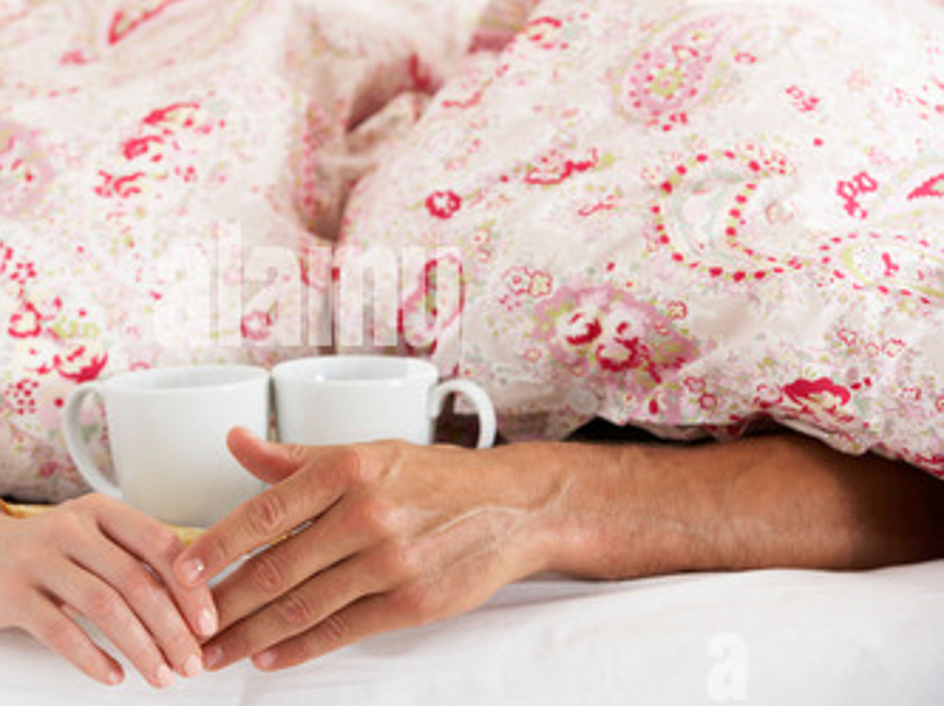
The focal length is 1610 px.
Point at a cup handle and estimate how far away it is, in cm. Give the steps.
Position in the image: (80, 443)
Edge pixels: (72, 392), (100, 491)
Span in the image = √((100 − 72)² + (491 − 392)²) = 103 px
True span ≈ 5.4 cm
Depth = focal length × true span / span in the image = 1610 × 5.4 / 103 = 84.4 cm
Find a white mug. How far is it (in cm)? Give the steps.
Position in the image: (369, 401)
Edge pixels: (276, 398), (491, 404)
Span in the image = √((491 − 276)² + (404 − 398)²) = 215 px
True span ≈ 10.7 cm
Depth = focal length × true span / span in the image = 1610 × 10.7 / 215 = 80.1 cm
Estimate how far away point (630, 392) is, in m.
0.827
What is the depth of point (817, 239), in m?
0.802
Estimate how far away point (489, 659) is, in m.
0.718
